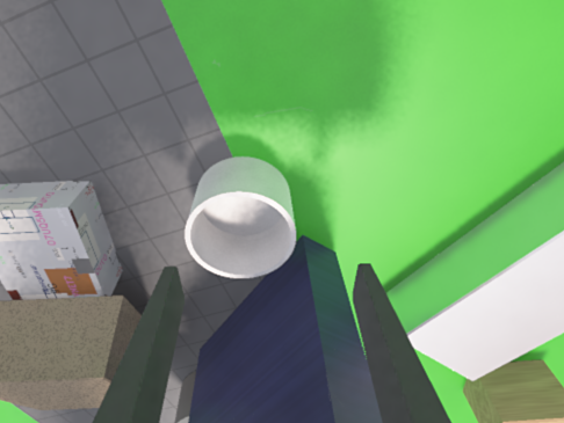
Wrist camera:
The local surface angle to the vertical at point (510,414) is 0°.
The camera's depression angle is 54°.
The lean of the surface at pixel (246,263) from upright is 0°.
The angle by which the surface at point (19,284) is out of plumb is 90°.
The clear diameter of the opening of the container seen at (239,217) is 4.0 cm.
